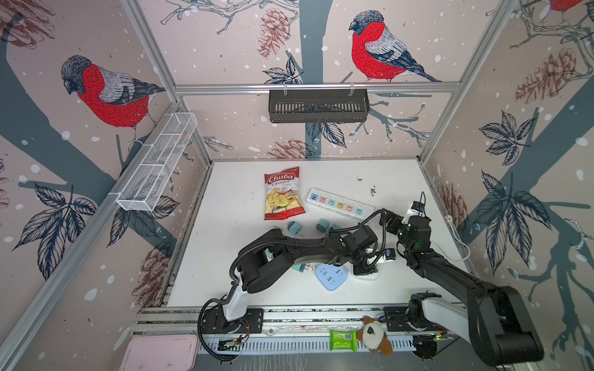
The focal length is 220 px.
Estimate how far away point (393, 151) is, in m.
1.233
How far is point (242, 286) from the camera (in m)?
0.508
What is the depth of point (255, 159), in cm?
127.5
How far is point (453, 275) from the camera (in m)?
0.534
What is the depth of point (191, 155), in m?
1.108
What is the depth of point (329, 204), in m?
1.010
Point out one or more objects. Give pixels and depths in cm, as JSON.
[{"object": "red Chuba cassava chips bag", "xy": [283, 199], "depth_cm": 100.9}, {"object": "blue square power socket", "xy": [331, 276], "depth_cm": 81.3}, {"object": "white power cable", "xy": [449, 218], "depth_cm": 102.0}]
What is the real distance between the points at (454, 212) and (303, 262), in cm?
82.4
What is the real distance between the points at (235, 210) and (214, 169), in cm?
31.4
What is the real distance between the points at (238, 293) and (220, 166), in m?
0.821
